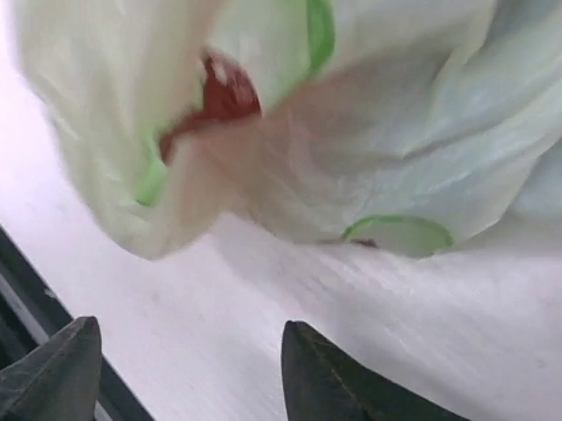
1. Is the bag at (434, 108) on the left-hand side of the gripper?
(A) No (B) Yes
A
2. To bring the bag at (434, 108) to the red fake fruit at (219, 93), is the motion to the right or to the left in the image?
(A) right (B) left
B
